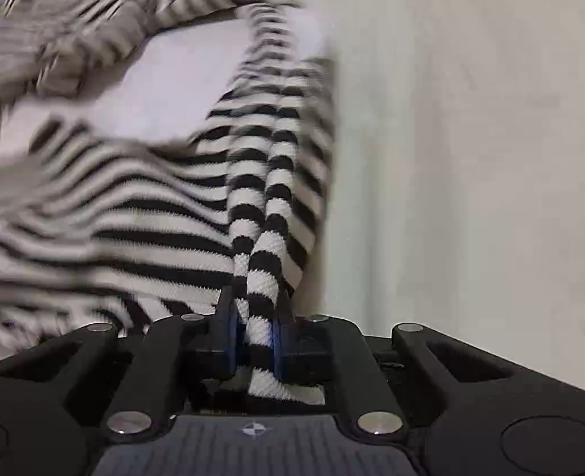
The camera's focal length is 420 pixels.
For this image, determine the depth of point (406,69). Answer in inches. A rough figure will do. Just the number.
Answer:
12
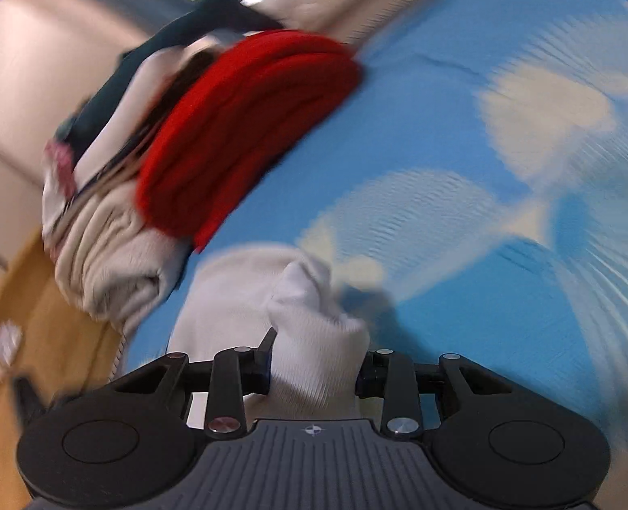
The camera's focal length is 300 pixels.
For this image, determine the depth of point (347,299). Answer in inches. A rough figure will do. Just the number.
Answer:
10
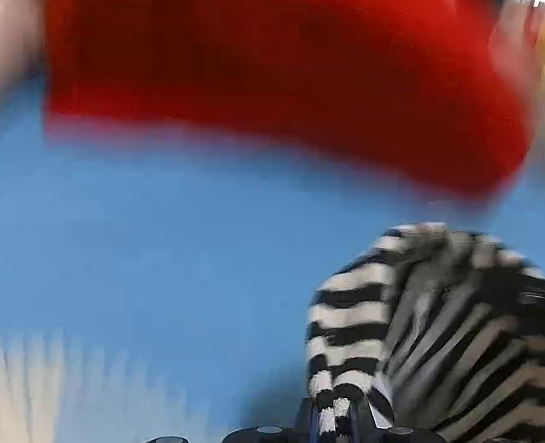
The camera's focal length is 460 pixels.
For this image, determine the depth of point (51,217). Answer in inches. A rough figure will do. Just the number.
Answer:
14
